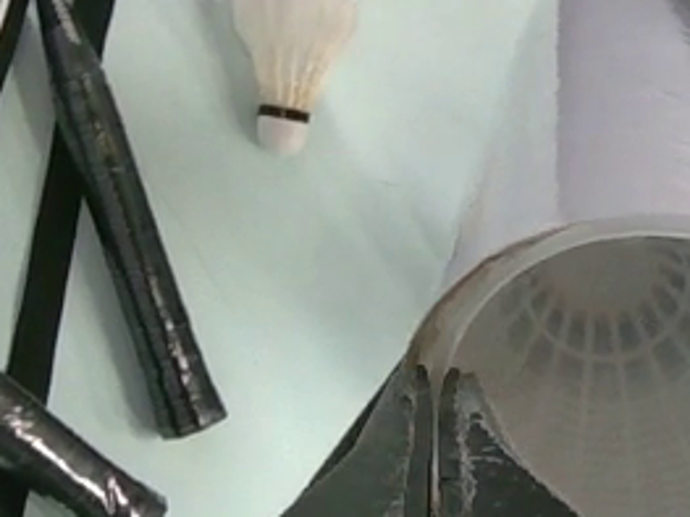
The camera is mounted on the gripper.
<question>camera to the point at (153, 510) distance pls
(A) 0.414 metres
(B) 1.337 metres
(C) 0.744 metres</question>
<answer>(A) 0.414 metres</answer>
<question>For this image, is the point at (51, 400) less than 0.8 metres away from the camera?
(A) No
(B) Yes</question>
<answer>(B) Yes</answer>
